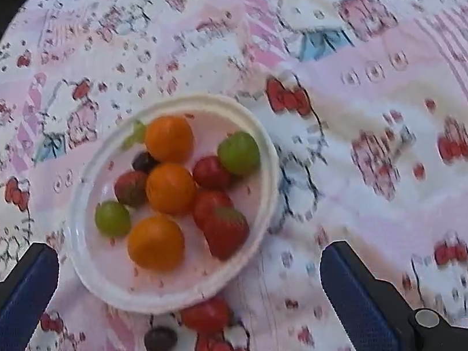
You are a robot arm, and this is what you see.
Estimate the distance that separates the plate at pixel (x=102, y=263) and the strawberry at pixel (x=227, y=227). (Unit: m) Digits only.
0.125
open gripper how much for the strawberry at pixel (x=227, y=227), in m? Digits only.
0.029
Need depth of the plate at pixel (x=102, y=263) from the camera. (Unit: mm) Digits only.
291
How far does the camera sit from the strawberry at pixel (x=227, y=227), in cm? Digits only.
23.3
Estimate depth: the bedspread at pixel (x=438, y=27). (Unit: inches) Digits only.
9.0
